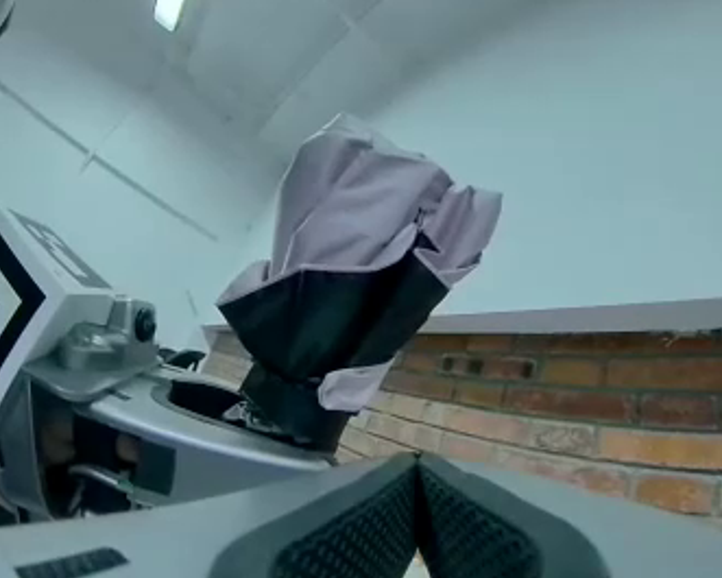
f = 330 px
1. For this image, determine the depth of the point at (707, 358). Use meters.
0.311 m
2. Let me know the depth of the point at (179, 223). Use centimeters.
262.8 cm
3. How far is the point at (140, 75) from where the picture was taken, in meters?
2.455 m
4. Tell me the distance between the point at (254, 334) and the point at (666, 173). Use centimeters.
60.3 cm
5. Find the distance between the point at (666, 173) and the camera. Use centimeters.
36.6 cm
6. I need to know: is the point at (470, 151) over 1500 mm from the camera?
no
